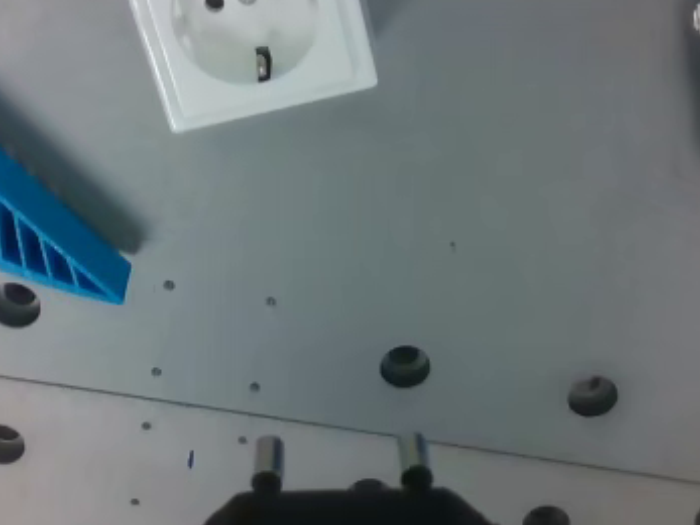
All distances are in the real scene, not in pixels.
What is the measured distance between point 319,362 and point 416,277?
4.8 cm

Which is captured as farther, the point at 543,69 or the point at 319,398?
the point at 319,398

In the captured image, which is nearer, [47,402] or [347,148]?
[347,148]

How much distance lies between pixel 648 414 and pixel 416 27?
6.82 inches

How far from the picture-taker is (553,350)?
0.437 m

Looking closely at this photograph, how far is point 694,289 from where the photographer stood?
429mm

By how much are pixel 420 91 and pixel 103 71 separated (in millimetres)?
99

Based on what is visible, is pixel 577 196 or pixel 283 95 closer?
pixel 283 95

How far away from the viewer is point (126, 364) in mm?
432

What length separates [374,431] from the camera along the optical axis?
450 millimetres

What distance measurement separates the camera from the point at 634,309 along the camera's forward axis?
1.414ft

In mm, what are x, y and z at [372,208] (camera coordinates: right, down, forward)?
(7, -18, 407)

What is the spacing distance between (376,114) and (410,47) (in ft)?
0.079

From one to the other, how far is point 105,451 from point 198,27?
18.4 cm

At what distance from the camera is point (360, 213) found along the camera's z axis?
407 millimetres

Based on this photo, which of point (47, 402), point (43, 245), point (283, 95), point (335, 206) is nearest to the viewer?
point (283, 95)

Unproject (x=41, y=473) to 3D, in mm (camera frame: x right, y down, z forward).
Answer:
(-115, 79, 454)

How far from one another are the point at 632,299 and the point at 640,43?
3.64 inches

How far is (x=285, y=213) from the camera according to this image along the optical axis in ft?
1.331

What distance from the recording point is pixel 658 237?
418 millimetres

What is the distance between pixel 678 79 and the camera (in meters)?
0.393

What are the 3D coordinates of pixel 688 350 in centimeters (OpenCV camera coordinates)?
(12.1, 3.1, 44.0)

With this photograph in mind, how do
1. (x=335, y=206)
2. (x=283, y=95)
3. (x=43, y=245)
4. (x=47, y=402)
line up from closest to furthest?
(x=283, y=95), (x=43, y=245), (x=335, y=206), (x=47, y=402)
